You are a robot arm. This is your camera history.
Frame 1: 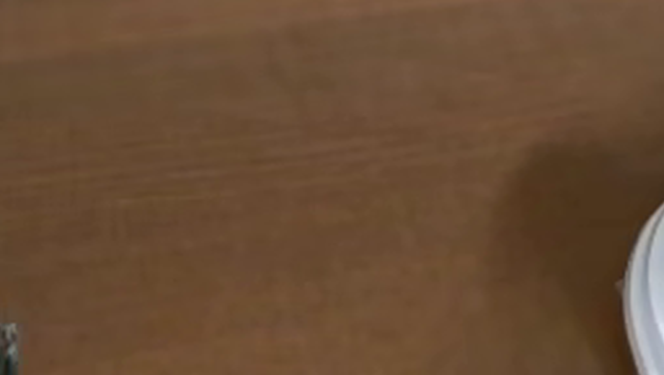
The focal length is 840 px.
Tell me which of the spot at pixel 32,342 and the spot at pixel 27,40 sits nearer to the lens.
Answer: The spot at pixel 32,342, by the look of it.
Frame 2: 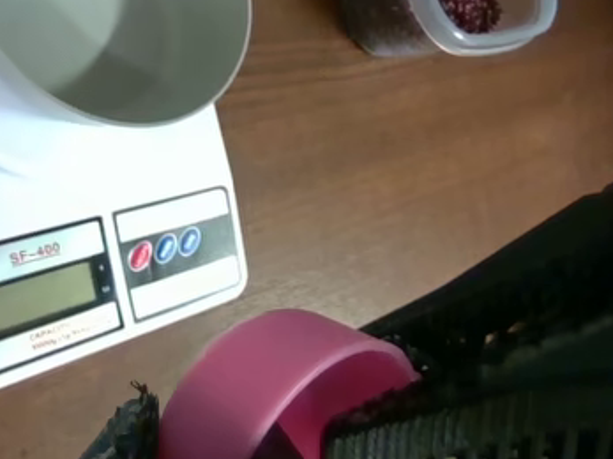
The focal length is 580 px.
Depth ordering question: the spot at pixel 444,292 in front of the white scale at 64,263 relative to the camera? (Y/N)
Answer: Y
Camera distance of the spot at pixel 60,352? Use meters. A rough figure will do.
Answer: Around 0.25 m.
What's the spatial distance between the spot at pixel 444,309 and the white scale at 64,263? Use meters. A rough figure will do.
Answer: Just about 0.19 m.
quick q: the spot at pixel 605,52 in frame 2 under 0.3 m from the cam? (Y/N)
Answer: N
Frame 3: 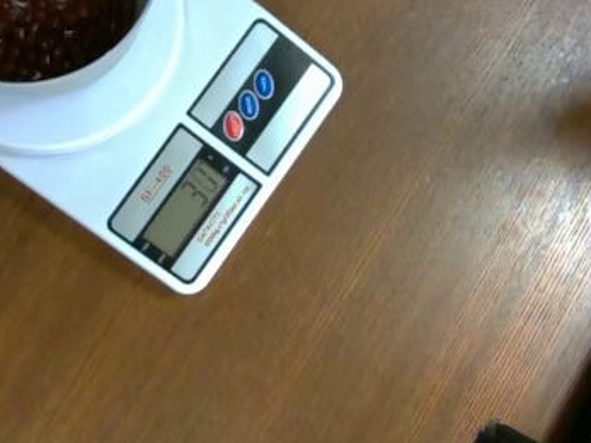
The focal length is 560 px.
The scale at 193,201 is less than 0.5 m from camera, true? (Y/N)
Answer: Y
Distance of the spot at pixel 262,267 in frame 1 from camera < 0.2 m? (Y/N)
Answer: N
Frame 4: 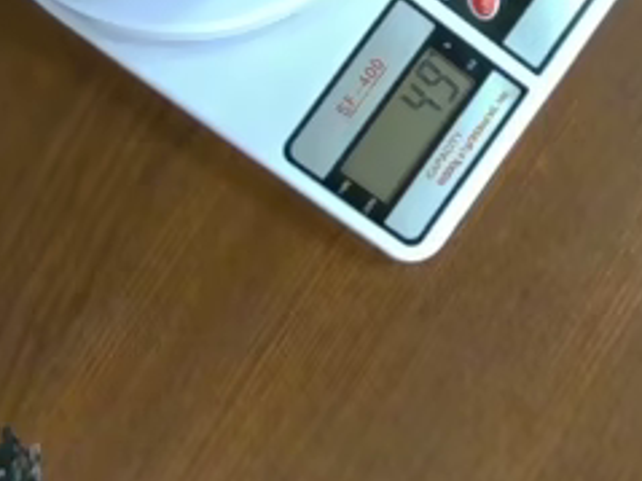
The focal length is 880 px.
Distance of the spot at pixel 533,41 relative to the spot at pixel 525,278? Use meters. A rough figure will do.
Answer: About 0.08 m, straight-line.
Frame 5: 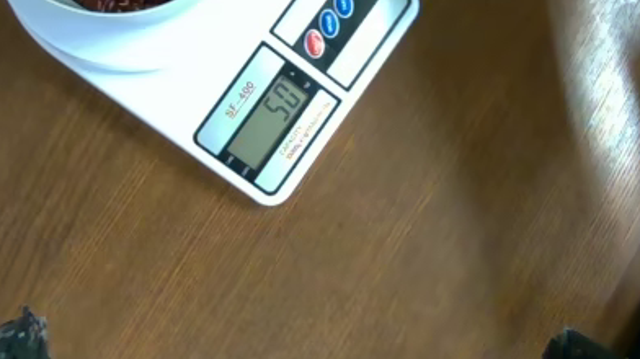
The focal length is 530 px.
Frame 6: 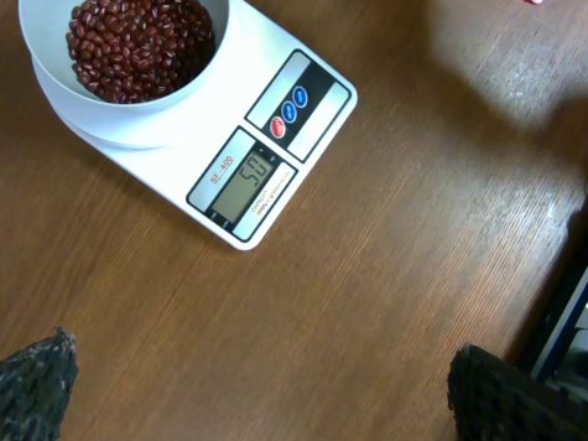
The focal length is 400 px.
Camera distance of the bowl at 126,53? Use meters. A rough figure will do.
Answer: 0.26 m, roughly.
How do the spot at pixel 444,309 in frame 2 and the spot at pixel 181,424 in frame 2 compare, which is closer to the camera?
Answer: The spot at pixel 181,424 in frame 2.
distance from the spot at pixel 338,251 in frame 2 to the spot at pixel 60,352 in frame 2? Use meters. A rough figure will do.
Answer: They're about 0.20 m apart.
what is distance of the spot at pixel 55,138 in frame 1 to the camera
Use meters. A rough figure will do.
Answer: It's 0.45 m away.
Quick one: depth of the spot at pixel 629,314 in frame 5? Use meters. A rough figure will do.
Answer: Roughly 0.33 m from the viewpoint.
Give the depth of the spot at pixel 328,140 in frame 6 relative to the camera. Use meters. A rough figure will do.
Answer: That's 0.31 m.
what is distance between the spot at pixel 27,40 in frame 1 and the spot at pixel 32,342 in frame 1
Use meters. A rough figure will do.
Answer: About 0.18 m.
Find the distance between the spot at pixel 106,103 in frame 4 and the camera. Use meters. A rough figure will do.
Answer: The camera is 0.33 m from the spot at pixel 106,103 in frame 4.
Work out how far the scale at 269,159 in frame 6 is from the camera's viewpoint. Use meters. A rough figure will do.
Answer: The scale at 269,159 in frame 6 sits about 0.30 m away.
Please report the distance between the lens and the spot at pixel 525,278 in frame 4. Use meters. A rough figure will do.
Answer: It's roughly 0.31 m from the lens.
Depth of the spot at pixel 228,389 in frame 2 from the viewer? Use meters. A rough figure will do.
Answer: The depth is 0.09 m.
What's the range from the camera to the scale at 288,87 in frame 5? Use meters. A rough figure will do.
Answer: About 0.30 m from the camera.
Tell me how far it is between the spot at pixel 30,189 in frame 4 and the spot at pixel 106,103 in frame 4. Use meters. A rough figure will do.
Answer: Roughly 0.04 m.
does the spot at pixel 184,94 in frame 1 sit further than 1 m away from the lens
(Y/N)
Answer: N
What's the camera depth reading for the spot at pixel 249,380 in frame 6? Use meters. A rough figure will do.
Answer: Depth: 0.31 m.
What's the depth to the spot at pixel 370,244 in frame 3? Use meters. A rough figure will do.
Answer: It's roughly 0.33 m from the lens.
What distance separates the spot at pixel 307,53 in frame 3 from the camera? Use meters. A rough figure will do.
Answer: Close to 0.32 m.
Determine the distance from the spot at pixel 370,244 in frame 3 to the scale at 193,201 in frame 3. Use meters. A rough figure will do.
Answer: roughly 0.11 m
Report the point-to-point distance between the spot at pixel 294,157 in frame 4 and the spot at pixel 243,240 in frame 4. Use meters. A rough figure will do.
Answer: About 0.04 m, straight-line.
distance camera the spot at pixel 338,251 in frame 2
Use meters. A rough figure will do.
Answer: Roughly 0.39 m from the viewpoint.
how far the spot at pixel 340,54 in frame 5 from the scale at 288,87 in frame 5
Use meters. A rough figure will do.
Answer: I'd say 0.04 m.
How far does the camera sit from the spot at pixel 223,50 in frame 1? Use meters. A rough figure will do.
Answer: 0.48 m from the camera.
